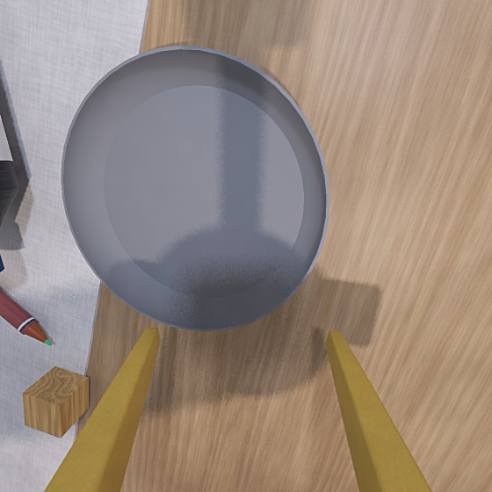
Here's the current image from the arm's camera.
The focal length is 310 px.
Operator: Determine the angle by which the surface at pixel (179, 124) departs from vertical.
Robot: About 90°
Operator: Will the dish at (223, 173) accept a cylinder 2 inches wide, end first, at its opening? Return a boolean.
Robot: True
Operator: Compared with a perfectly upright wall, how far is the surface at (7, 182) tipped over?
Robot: About 19°
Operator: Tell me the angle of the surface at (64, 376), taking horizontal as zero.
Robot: About 90°
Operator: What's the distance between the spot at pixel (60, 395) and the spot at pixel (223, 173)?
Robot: About 7 inches
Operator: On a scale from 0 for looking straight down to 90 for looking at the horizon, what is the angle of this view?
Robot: About 21°
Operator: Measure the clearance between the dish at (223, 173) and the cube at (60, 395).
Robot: About 3 inches
